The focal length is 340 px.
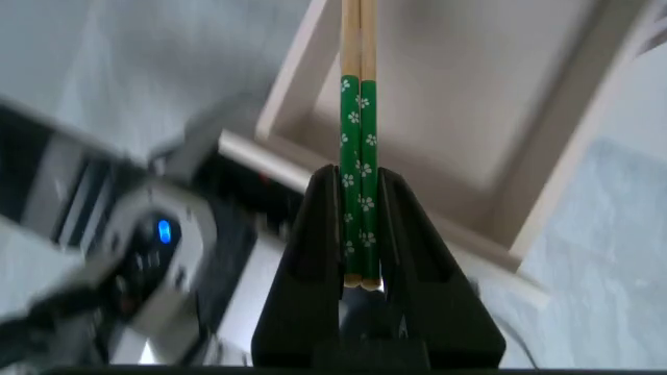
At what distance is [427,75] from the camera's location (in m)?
0.533

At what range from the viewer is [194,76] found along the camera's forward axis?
943mm

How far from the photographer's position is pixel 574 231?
75.5 cm

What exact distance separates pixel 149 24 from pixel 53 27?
30.8cm

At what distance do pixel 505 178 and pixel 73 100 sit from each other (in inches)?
48.58

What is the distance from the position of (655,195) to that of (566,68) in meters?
0.522

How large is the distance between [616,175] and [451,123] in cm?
50.0

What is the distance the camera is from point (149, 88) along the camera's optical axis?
0.983 meters

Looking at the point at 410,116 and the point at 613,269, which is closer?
the point at 410,116

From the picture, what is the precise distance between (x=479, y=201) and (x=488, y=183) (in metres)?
0.030

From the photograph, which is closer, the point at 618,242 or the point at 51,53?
the point at 618,242

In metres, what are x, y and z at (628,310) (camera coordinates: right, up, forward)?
(0.660, -0.278, 0.742)

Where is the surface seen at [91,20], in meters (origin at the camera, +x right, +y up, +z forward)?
(-0.710, 0.490, 0.993)

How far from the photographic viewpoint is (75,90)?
104.8cm

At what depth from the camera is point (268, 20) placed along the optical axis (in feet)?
2.871

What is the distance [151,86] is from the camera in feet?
3.220

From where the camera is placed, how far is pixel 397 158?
544 millimetres

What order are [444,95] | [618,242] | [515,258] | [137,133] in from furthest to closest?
[137,133] > [618,242] > [444,95] > [515,258]

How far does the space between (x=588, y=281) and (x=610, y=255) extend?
0.242 feet

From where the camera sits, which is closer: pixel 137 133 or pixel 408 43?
pixel 408 43

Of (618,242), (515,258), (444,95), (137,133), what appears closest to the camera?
(515,258)

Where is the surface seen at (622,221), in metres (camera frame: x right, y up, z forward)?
(0.643, -0.078, 0.739)

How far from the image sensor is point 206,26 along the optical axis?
0.917 metres
